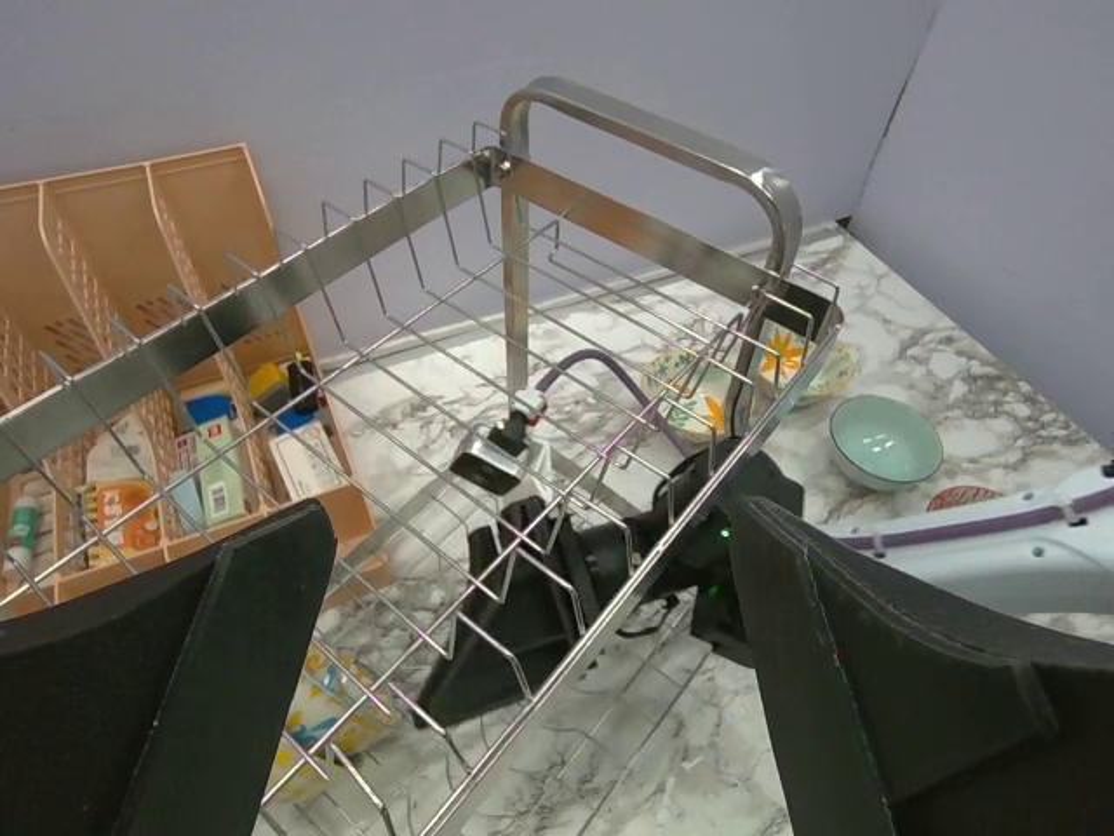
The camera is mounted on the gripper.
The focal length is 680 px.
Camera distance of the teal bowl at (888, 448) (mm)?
I'd say 723 millimetres.

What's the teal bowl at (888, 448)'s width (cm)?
Maybe 10.9 centimetres.

